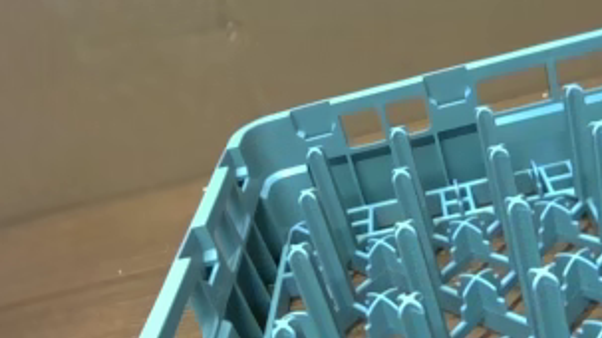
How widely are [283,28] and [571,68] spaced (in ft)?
0.881

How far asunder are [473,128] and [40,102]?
440 mm

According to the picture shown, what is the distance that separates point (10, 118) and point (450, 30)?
0.446m

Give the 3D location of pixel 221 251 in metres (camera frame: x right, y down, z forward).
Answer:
(-0.045, 0.047, 0.375)

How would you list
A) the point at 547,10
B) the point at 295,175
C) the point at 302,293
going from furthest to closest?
the point at 547,10 > the point at 295,175 > the point at 302,293

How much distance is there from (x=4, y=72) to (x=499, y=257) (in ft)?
1.660

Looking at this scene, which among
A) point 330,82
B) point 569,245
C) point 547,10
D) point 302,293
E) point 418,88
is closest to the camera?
point 302,293

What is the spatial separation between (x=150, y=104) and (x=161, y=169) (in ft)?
0.240

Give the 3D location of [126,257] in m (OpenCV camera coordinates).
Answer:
(-0.151, 0.077, 0.578)

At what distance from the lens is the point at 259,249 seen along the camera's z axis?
0.427m

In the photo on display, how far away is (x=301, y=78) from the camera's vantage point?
2.018ft

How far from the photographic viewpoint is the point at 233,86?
62.8 cm

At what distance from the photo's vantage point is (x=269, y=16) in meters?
0.592

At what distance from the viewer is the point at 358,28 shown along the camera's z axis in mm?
586

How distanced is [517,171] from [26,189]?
1.704 feet

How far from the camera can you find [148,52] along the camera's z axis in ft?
2.039

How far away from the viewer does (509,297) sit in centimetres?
38.0

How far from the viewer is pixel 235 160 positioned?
43.4 centimetres

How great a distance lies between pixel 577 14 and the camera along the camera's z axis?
555 mm

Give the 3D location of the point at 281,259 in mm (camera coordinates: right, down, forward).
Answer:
(-13, 61, 444)

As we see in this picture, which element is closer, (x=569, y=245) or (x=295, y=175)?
(x=569, y=245)

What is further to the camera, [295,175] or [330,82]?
[330,82]

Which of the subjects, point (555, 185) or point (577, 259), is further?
point (555, 185)
